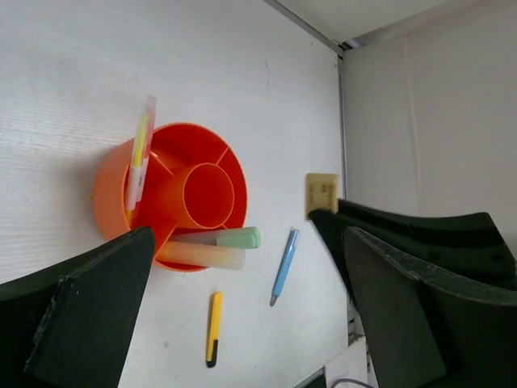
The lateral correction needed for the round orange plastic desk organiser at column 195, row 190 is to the left.
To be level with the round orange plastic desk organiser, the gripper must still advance 13.9 cm.
